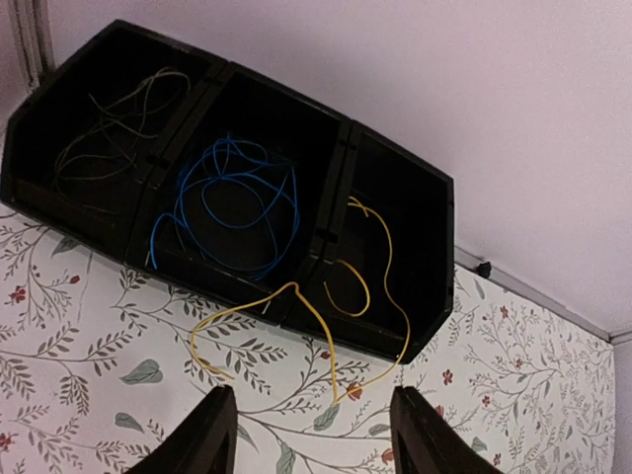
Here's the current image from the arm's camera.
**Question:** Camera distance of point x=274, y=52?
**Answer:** That's 25.1 centimeters.

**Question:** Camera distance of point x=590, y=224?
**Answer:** That's 31.8 centimeters.

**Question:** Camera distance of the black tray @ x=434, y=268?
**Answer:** That's 27.6 centimeters.

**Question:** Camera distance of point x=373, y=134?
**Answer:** That's 29.0 centimeters.

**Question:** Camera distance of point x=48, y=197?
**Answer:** That's 18.6 centimeters.

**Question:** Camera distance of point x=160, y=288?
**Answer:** That's 24.0 centimeters.

